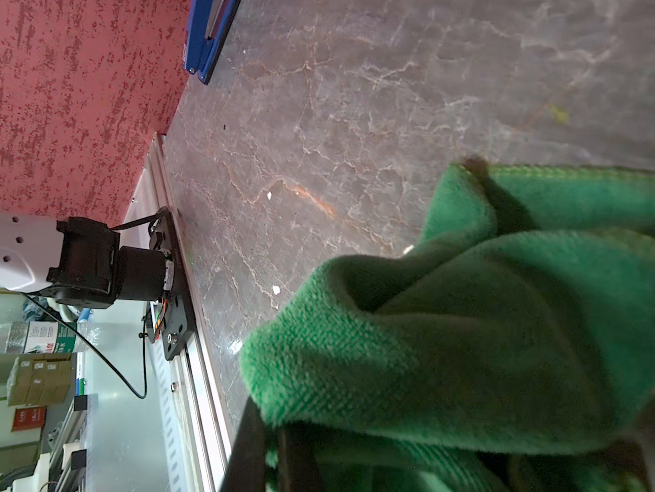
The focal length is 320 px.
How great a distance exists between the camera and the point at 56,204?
1.825 feet

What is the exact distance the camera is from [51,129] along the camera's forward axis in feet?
1.548

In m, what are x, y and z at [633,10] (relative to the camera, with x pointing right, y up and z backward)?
(0.113, 0.083, -0.139)

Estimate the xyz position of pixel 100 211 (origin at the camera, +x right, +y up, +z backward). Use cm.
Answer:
(-49.6, 6.9, -61.5)

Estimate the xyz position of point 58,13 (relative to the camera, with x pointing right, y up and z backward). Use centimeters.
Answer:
(-38.9, 31.5, -38.9)

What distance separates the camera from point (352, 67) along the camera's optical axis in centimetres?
23.4

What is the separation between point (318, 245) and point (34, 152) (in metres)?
0.589

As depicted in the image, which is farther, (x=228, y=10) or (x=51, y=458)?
(x=51, y=458)

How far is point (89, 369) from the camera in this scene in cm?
65.0

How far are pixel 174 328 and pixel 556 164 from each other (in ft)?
1.209

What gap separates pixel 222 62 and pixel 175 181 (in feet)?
0.566

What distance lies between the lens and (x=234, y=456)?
7.1 cm

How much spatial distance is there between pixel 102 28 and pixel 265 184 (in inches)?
16.23

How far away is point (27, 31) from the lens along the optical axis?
38.1 cm

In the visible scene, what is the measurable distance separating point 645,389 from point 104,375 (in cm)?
72.1

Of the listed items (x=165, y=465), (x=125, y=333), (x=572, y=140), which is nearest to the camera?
(x=572, y=140)

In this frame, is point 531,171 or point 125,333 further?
point 125,333

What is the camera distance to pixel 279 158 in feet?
0.917

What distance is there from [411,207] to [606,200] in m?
0.077

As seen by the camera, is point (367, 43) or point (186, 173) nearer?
point (367, 43)

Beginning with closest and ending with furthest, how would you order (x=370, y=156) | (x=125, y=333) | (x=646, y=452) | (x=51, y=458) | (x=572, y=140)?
(x=646, y=452)
(x=572, y=140)
(x=370, y=156)
(x=125, y=333)
(x=51, y=458)

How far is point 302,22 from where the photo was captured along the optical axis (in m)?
0.283

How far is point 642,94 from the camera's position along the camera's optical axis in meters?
0.135
